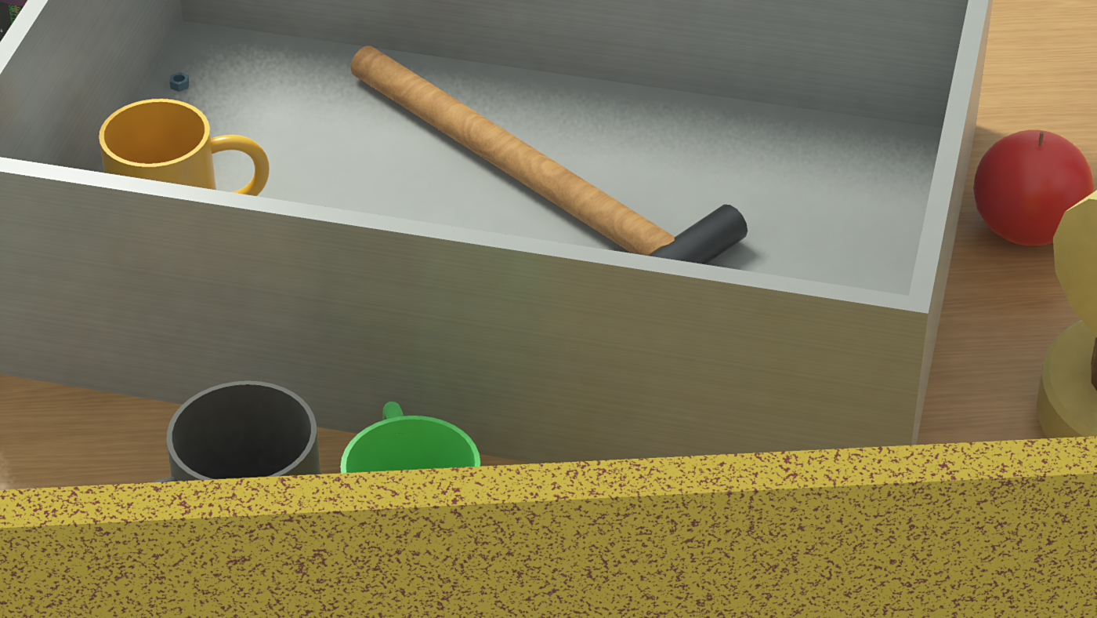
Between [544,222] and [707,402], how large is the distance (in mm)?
278

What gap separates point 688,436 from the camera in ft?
5.206

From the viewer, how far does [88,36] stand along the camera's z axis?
178.7 centimetres

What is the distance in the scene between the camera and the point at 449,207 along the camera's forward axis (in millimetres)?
1811

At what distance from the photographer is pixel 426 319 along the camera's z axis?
5.162ft

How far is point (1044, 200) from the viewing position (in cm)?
173.7

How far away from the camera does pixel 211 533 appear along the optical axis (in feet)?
3.301

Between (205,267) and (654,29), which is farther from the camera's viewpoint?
(654,29)

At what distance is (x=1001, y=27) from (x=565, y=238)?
1.336 feet

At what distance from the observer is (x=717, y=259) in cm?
177.0

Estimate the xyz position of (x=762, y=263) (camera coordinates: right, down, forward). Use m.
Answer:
(0.142, -0.031, 1.768)

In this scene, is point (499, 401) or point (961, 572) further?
point (499, 401)

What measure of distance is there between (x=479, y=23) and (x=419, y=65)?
0.056 meters

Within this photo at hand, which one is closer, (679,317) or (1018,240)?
(679,317)

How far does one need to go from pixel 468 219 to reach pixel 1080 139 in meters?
0.438

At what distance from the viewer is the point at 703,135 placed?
1.871 metres

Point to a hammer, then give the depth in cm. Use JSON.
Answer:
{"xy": [546, 170], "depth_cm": 180.2}

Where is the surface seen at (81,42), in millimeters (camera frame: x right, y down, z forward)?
(-312, -178, 1774)
